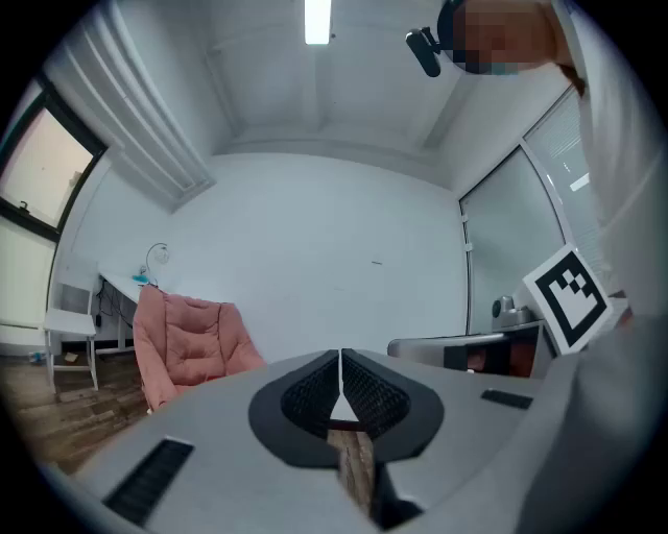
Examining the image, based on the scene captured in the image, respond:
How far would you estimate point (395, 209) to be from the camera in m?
1.384

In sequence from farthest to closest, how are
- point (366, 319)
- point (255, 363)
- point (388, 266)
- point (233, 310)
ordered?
point (388, 266), point (366, 319), point (233, 310), point (255, 363)

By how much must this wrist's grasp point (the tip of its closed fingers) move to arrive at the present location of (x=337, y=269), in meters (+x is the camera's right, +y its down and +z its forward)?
(-0.001, -0.049, 1.107)

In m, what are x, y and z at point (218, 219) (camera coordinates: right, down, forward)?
(-1.129, -0.475, 1.265)

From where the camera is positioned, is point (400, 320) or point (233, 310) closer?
point (233, 310)

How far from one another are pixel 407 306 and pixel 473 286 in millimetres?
721

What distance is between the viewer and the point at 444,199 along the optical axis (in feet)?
4.855

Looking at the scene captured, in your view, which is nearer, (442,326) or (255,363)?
(255,363)

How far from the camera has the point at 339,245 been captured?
1263 mm

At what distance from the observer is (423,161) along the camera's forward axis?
5.693 feet

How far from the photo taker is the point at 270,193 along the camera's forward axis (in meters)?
1.351

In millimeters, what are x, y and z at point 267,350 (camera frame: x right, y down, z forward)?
(-505, 600, 1023)

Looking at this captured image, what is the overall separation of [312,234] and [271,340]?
2.911ft

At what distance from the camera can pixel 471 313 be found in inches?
45.82

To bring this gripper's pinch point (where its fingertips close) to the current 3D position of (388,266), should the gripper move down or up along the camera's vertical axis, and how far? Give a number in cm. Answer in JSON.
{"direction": "up", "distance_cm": 7.5}

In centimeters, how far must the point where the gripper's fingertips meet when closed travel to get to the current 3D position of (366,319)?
110.2

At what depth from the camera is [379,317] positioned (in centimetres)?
114.9

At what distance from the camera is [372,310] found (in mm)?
1159

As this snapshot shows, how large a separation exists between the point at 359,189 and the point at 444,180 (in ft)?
4.158

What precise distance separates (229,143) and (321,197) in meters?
1.856

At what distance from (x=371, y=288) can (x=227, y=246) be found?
4.167 ft

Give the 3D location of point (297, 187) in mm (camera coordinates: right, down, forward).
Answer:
(-370, -783, 1380)

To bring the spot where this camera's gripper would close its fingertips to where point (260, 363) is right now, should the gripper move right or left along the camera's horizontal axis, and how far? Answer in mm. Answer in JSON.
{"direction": "left", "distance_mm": 426}

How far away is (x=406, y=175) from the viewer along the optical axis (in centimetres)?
151.9

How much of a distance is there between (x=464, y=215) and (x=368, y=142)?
1485 mm

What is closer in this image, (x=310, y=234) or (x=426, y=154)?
(x=310, y=234)

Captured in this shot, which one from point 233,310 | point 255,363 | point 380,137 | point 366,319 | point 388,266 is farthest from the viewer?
point 380,137
